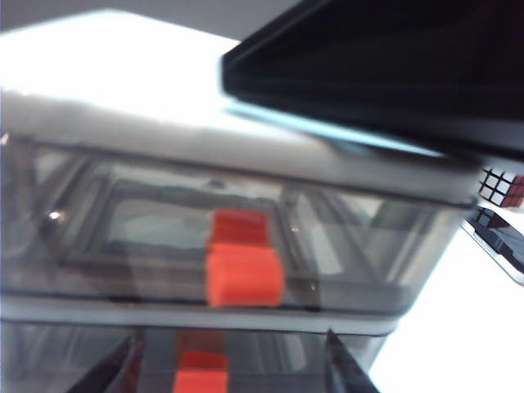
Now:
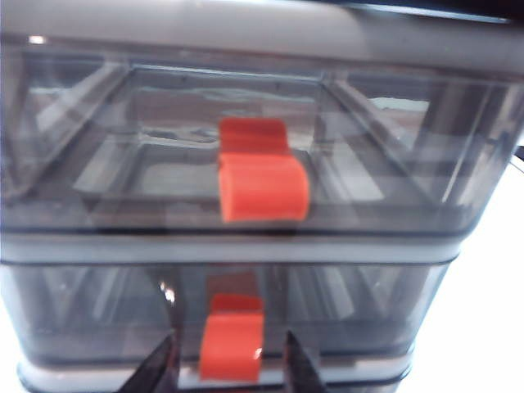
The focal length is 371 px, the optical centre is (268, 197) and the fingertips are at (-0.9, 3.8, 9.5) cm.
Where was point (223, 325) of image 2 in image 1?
[192, 381]
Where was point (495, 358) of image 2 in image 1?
out of view
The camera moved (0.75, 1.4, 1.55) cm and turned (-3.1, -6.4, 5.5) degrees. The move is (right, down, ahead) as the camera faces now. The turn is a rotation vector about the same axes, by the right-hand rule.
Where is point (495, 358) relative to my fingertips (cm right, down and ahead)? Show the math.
Same point in image 1: out of view, so can't triangulate
Depth ~ 19.5 cm
Right of the camera = (x - centre x) * depth / focal length = (495 - 268) * 19.5 / 371 = 11.9 cm
Down from the camera = (y - centre y) * depth / focal length = (358 - 197) * 19.5 / 371 = 8.5 cm
Offset = (right, down, depth) - fingertips = (11.9, 8.5, 19.5) - (-0.9, 3.8, 9.5) = (12.8, 4.7, 10.0) cm
Is that point where the fingertips would close? no
